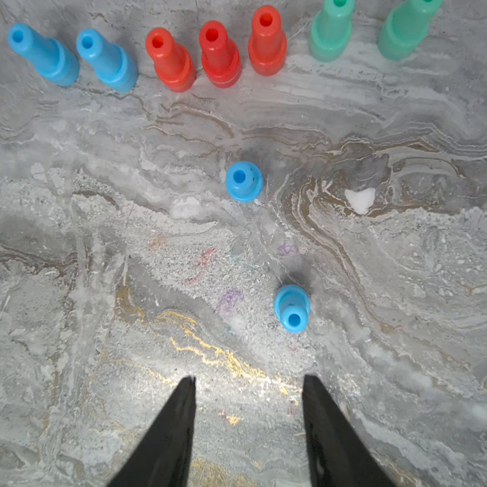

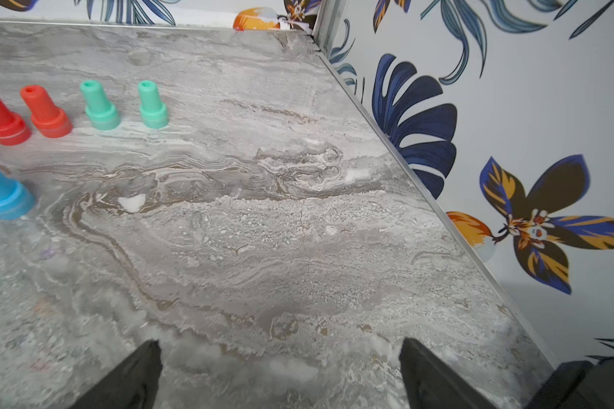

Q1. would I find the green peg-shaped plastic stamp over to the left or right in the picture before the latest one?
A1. right

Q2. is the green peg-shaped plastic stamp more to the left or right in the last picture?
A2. left

